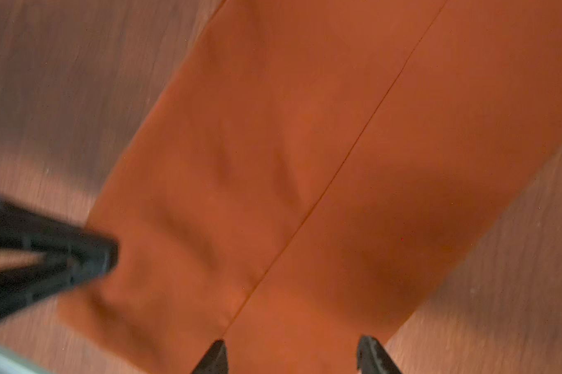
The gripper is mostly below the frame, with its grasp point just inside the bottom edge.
Estimate the gripper-frame move that brings the fingertips to the orange cloth at (372, 97). No need to be exact. Reply in plain English. Measured from the fingertips in the gripper frame, the orange cloth at (372, 97) lies 5 cm to the right, 6 cm up and 13 cm forward.
